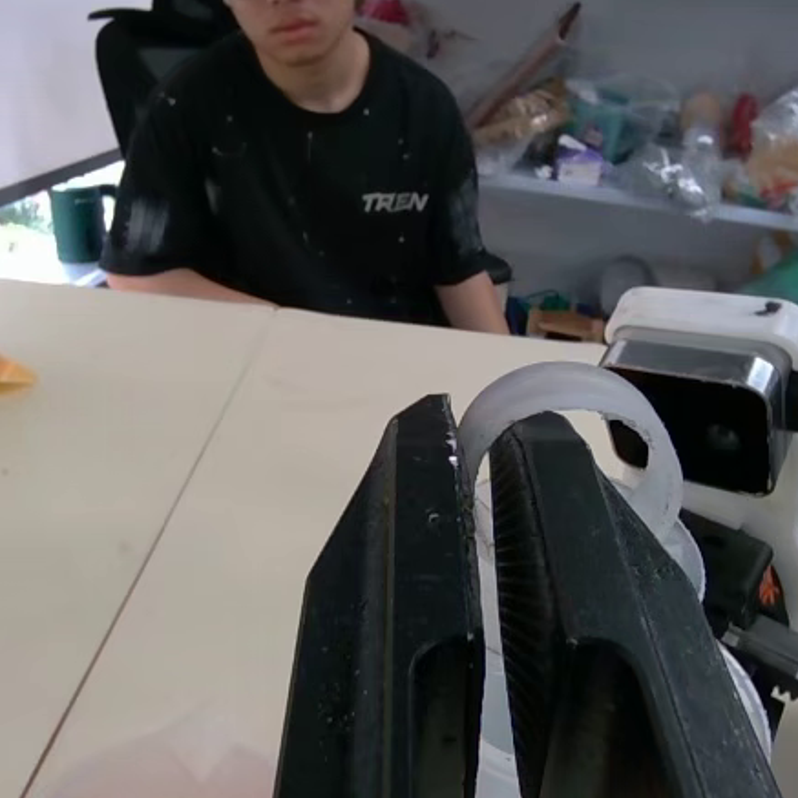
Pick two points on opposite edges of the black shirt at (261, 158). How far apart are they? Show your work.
Real span ≈ 44.9 cm
Opposite edges: (136, 135), (475, 199)
Span in the image = √((475 - 136)² + (199 - 135)²) = 345 px
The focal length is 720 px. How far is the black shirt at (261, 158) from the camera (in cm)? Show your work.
Depth = focal length · real span / span in the image = 720 · 44.9 / 345 = 93.7 cm
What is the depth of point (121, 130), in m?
1.10
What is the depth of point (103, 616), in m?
0.36
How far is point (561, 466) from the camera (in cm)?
7.7
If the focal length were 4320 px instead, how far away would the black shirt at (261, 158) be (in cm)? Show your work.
Depth = focal length · real span / span in the image = 4320 · 44.9 / 345 = 562.2 cm
